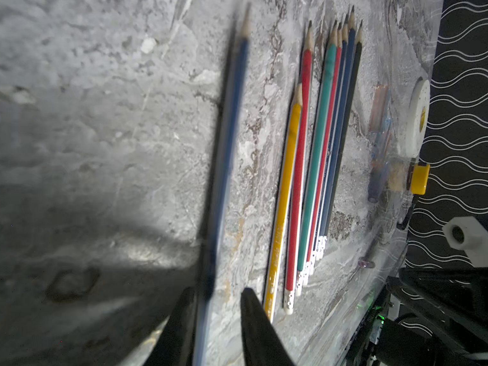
Operator: What's the camera depth reading for the yellow pencil at (296, 109)?
[A] 12 inches [B] 5 inches [C] 18 inches [D] 8 inches
Robot: B
Operator: Along the approach vector, what's the offset from the TCP to the red pencil at (309, 44)?
[A] 7 inches [B] 3 inches [C] 13 inches [D] 24 inches
Robot: B
Operator: So if I just push forward from here, do I pass within 1 inch of the blue pencil at (234, 92)?
[A] No [B] Yes
Robot: A
Operator: sideways move needed to align with the teal pencil at (330, 54)?
[A] 3 inches to the right [B] 3 inches to the left
Robot: A
Operator: Need the left-right offset of the yellow pencil at (296, 109) wrt the fingertips.
[A] 2 inches to the right [B] 2 inches to the left
Robot: A
